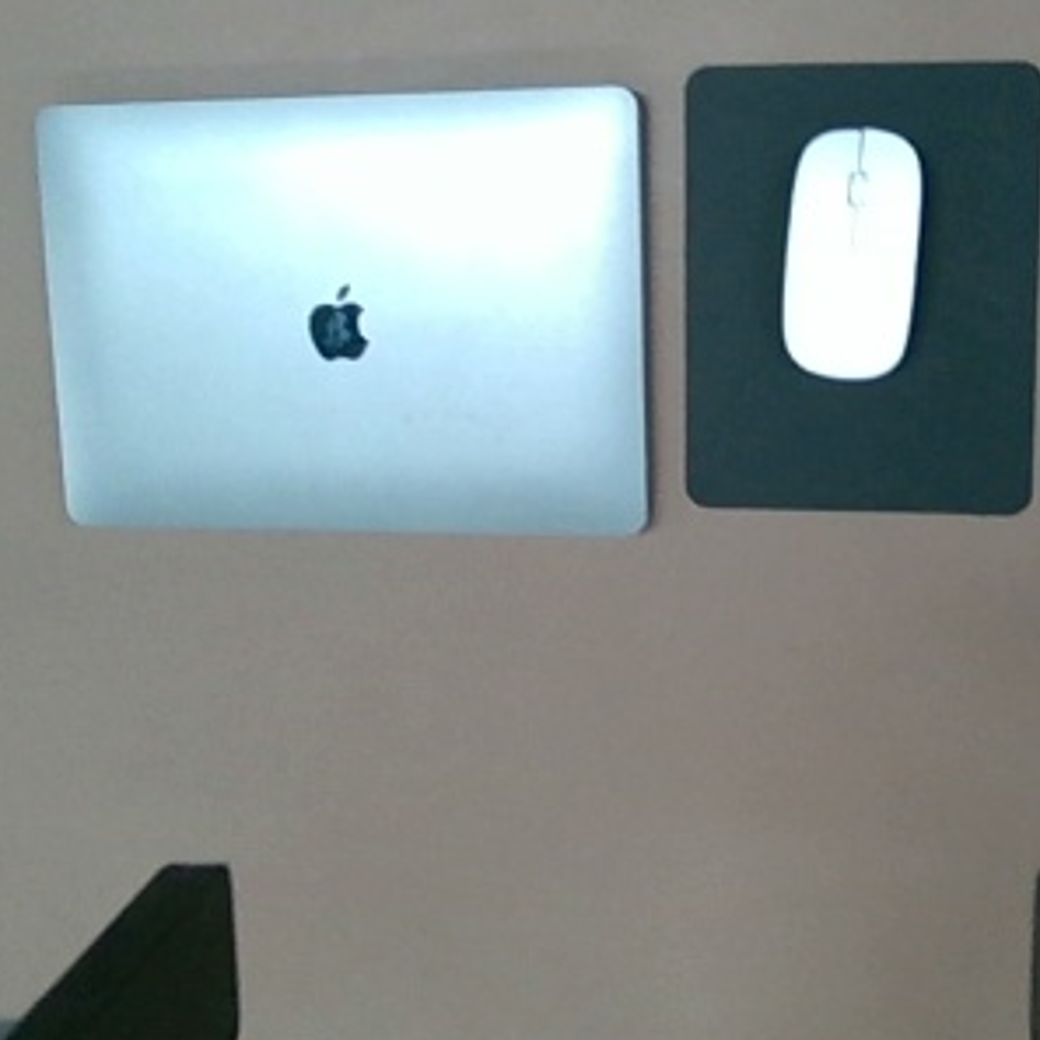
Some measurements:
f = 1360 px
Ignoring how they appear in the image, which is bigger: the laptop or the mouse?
laptop
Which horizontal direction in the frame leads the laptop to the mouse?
right
